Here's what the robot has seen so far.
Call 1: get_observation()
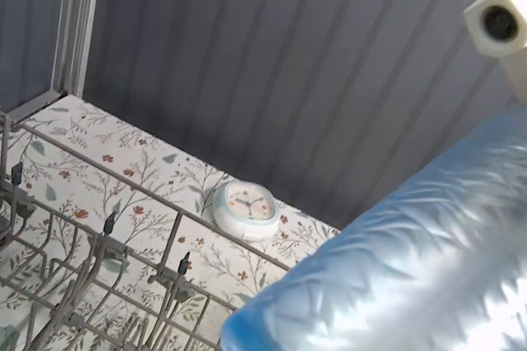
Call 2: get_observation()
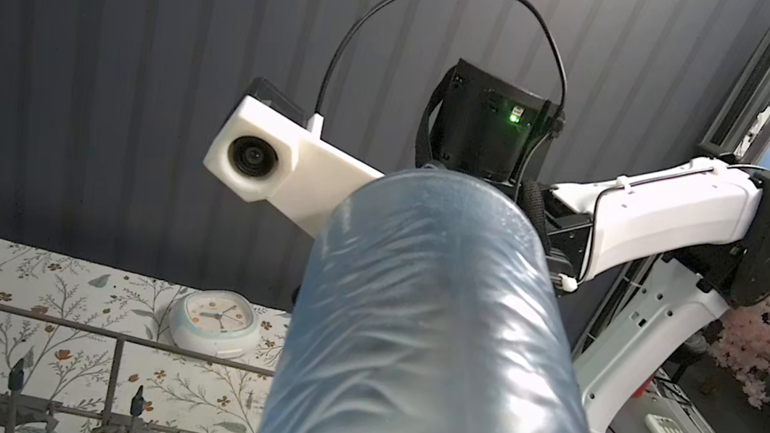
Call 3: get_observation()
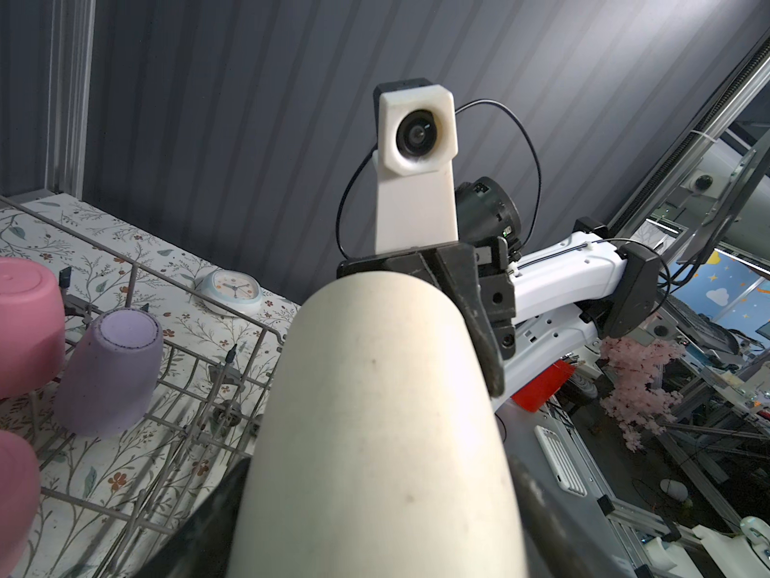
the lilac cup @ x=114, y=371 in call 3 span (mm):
121
